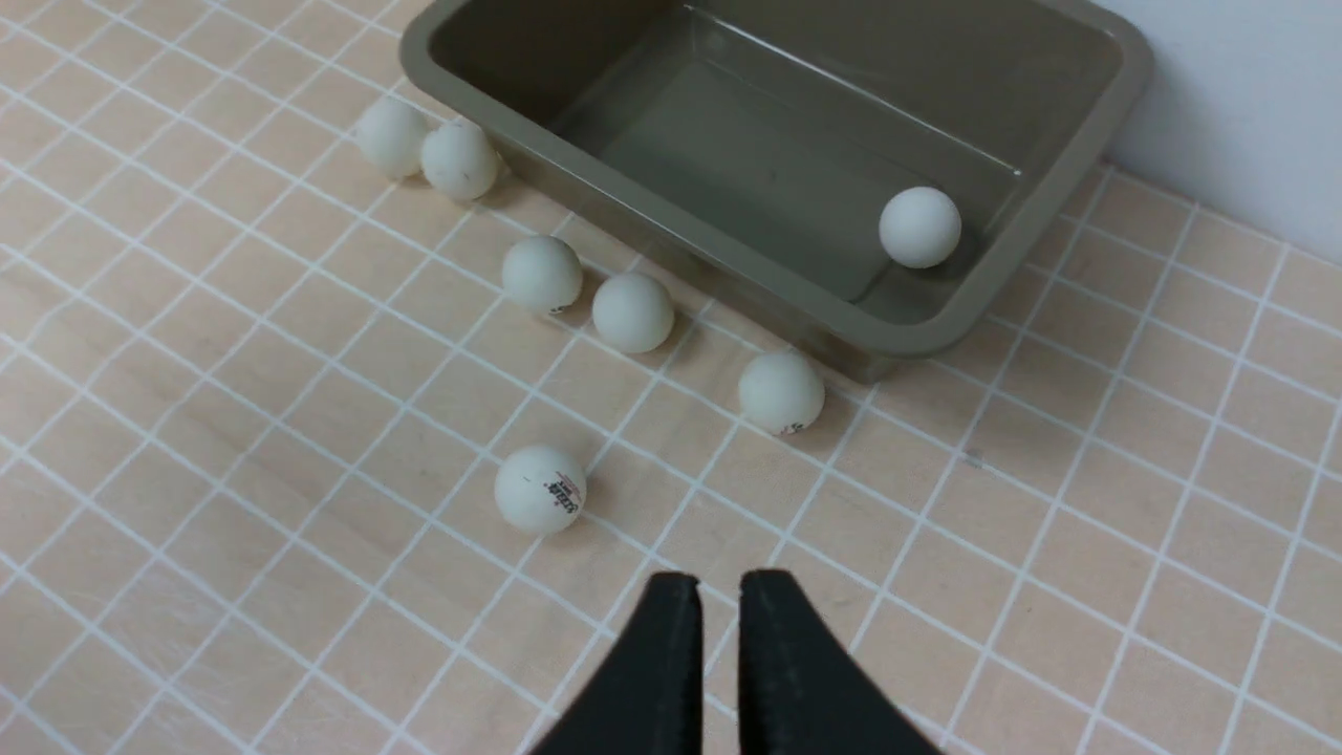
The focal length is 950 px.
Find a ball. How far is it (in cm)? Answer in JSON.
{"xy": [920, 216], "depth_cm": 46.8}
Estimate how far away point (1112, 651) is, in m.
0.402
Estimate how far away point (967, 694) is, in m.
0.395
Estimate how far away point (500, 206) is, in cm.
52.5
